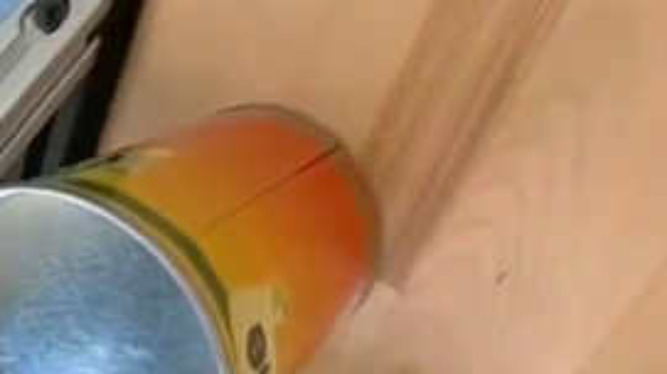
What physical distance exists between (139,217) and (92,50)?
0.11 meters

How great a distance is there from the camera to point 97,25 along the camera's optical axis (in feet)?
0.68

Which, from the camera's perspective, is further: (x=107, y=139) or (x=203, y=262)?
(x=107, y=139)

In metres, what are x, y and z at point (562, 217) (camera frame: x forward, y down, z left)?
(0.195, 0.008, -0.050)

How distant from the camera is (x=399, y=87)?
19.9 cm

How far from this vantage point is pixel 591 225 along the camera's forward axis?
19.3 cm

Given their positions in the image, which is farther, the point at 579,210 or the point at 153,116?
the point at 153,116

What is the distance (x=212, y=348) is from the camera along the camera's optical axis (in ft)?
0.36

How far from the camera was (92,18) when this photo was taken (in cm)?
20.0

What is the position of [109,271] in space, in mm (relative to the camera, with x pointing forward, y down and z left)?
(117, 13, 34)

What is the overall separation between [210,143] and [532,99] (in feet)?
0.26

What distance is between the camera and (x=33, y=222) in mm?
115

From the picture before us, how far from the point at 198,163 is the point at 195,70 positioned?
83mm

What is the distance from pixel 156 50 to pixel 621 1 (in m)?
0.11

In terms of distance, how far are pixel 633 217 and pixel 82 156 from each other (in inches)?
5.44

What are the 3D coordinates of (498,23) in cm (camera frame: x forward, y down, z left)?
(19.0, -3.5, -3.4)

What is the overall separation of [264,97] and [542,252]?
0.252ft

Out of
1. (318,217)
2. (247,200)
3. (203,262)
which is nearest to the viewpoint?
(203,262)

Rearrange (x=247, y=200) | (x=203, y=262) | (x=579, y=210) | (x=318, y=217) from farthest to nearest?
(x=579, y=210) > (x=318, y=217) > (x=247, y=200) > (x=203, y=262)

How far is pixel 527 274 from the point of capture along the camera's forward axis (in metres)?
0.20

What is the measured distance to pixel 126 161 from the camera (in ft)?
0.42

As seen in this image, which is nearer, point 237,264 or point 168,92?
point 237,264

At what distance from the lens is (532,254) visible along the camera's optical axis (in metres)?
0.20
